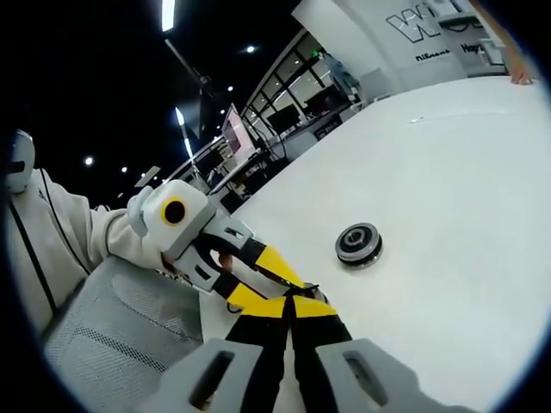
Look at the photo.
Query: How far back from the lens is the point at column 316, row 128 in cm?
Result: 202.5 cm
Query: Estimate depth: the point at column 358, row 141. I need it in cm.
Result: 42.1 cm
Query: Less than 700 cm between the lens and the point at column 176, row 132? True or false?
Result: True
